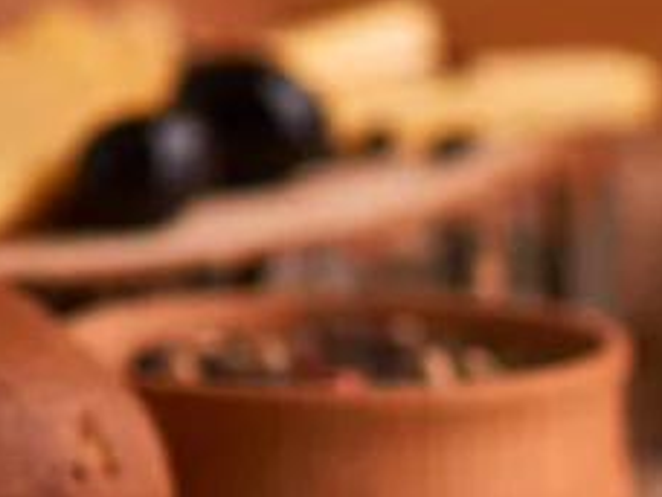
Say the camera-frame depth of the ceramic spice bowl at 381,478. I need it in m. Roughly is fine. About 0.53 meters.
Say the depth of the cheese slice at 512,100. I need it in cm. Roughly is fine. Its depth is about 69 centimeters.
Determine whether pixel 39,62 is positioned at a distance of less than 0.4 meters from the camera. nope
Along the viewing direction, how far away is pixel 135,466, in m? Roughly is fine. Around 0.50 meters.
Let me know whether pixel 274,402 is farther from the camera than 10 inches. yep
